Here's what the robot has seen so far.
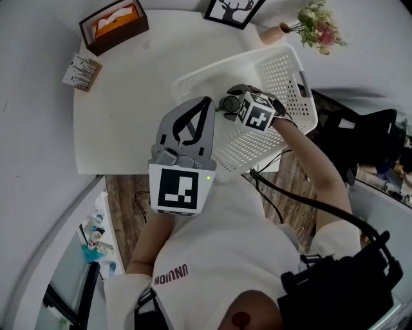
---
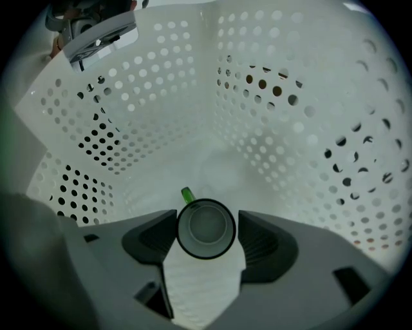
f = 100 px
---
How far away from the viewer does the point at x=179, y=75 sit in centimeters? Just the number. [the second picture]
9.7
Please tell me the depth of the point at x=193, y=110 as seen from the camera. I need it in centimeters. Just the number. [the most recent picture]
14.7
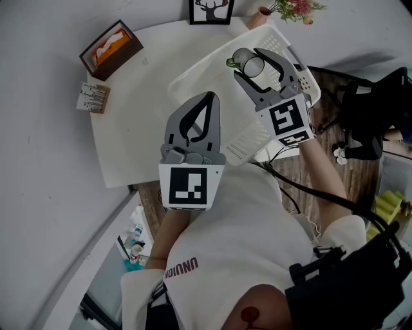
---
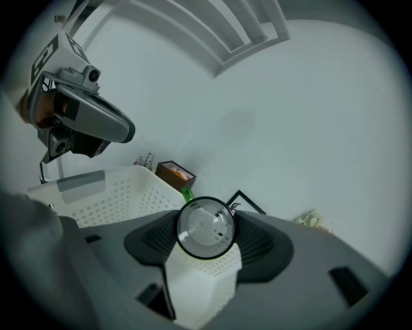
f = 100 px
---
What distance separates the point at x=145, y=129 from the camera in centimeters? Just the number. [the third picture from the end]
12.4
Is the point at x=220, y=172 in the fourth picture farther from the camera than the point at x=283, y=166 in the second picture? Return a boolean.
true
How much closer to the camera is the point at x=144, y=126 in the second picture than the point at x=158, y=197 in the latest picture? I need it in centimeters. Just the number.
7.0
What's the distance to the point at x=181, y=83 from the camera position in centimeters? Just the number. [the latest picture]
52.5
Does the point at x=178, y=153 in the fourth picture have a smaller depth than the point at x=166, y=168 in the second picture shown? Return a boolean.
false
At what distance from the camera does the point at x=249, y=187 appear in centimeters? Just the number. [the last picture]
34.6
